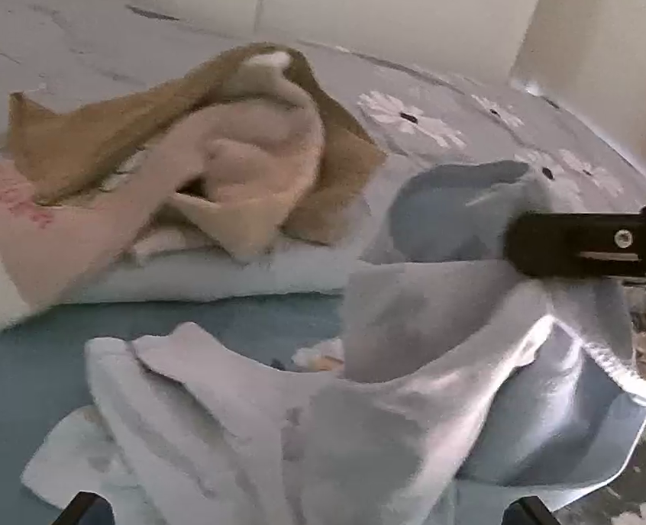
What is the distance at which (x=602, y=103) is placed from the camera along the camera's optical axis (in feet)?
7.59

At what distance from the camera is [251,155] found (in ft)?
1.42

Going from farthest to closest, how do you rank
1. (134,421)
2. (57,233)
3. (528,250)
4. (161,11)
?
(161,11) > (57,233) > (134,421) > (528,250)

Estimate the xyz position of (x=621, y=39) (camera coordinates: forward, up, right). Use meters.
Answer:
(2.056, 1.357, 1.679)

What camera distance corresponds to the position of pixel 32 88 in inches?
25.02

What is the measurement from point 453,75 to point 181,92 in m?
1.03

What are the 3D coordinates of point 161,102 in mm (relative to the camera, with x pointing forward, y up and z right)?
(432, 165, -157)

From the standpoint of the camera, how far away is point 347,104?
0.84 m

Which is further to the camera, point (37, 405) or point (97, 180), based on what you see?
point (97, 180)

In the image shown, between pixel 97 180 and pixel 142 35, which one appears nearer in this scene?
pixel 97 180

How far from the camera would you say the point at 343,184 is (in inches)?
17.56

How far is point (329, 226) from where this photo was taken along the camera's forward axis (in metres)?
0.44

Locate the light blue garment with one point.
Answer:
[295,432]

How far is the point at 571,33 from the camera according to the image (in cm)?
238.4

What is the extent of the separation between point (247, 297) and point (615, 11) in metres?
2.82

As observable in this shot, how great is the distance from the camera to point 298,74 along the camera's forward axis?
0.47 metres

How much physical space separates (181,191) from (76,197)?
0.363ft

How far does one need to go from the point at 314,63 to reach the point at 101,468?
97.8cm
